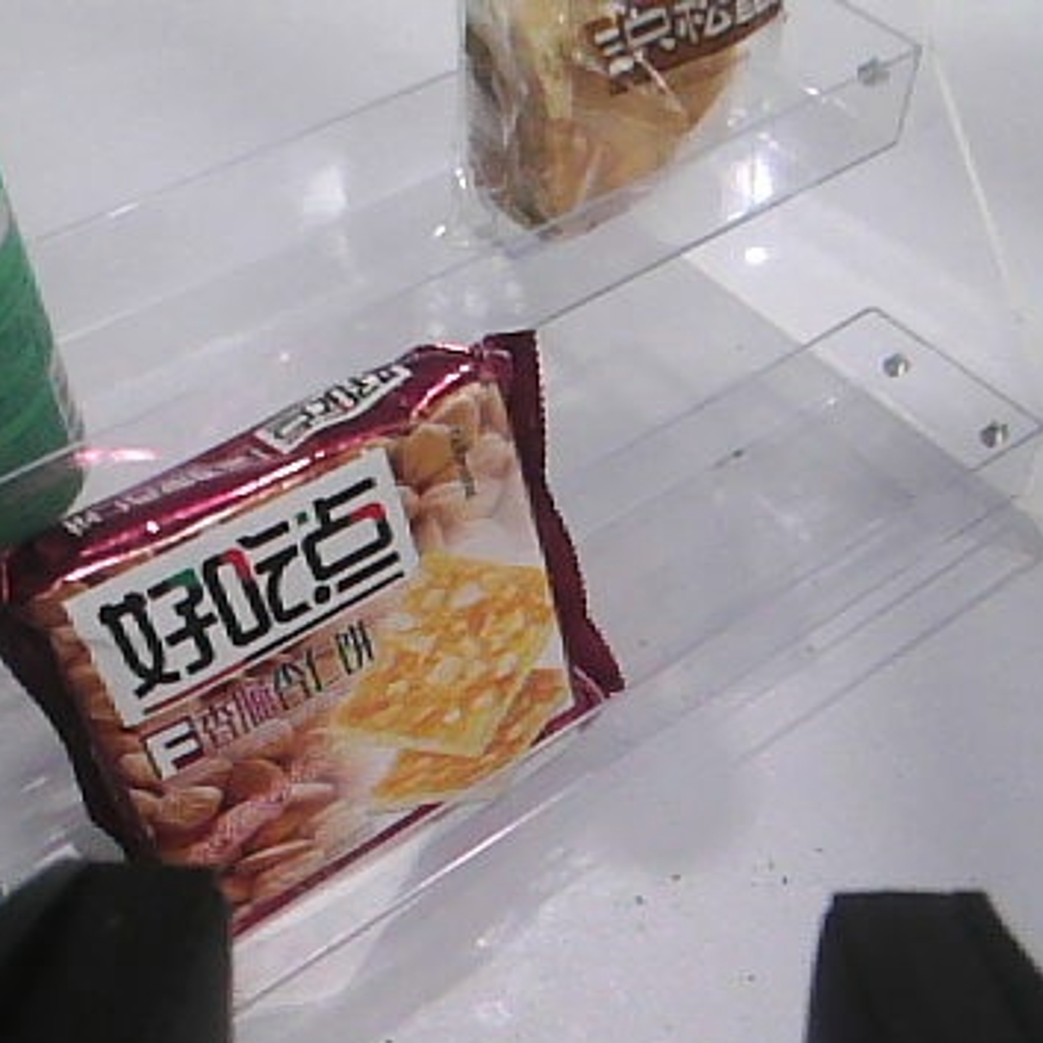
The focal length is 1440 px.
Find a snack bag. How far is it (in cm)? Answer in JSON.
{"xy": [307, 640], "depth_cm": 34.2}
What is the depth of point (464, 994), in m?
0.384
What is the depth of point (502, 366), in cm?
35.5
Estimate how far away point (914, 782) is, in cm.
42.3
